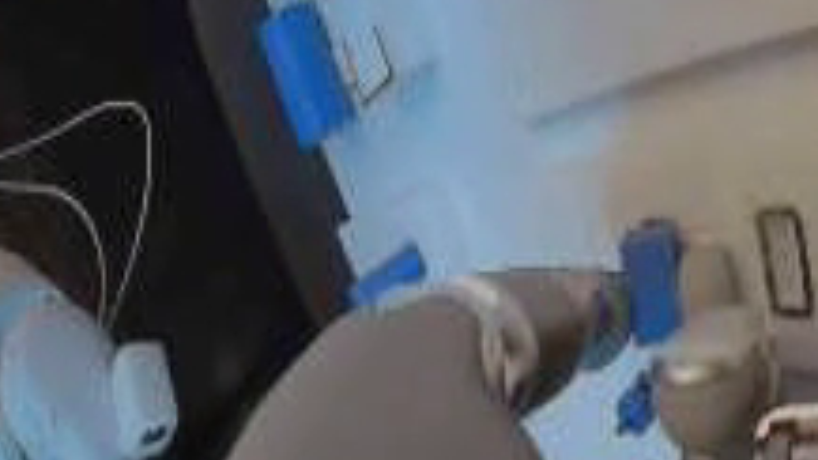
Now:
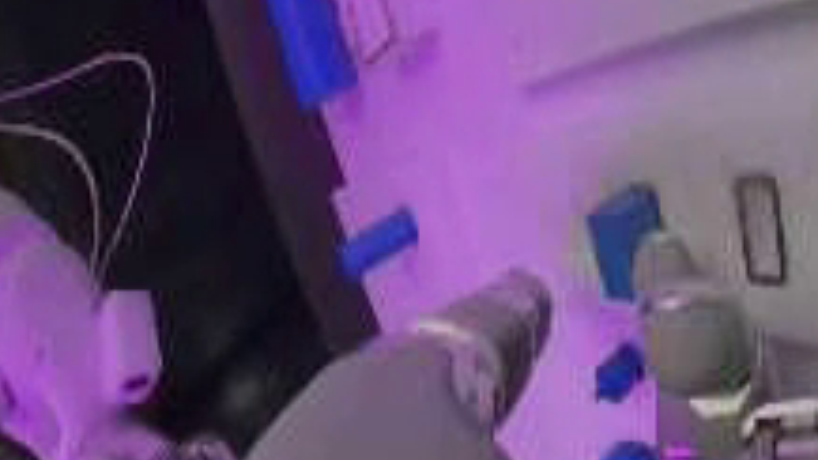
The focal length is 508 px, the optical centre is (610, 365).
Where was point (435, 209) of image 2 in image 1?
[442, 245]
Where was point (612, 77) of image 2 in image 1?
[622, 109]
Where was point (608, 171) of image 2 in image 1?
[622, 204]
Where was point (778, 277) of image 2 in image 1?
[803, 309]
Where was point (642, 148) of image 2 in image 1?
[658, 181]
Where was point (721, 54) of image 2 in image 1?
[737, 83]
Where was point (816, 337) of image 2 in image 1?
out of view
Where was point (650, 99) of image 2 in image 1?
[663, 132]
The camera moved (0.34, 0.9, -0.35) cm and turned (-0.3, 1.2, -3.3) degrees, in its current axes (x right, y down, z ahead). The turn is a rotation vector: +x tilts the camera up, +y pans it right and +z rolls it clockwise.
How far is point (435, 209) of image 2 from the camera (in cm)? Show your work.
Match in image 1: (442, 245)
Lens distortion: too large to triangulate
Estimated depth ~ 23.5 cm
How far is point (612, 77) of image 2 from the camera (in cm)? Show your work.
Match in image 1: (622, 109)
Lens distortion: too large to triangulate
Estimated depth ~ 13.7 cm
